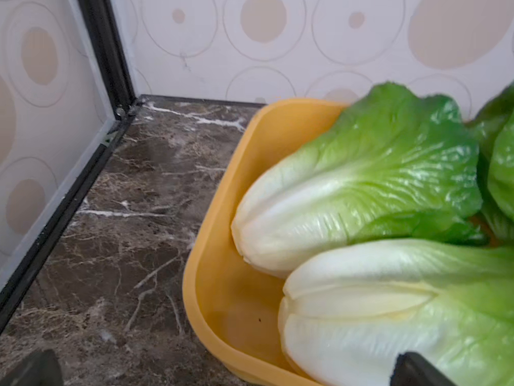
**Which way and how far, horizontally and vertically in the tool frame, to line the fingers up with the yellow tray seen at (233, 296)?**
0.8 cm to the right, 12.0 cm down.

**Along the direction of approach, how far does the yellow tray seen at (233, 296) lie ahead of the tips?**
Approximately 14.6 cm.

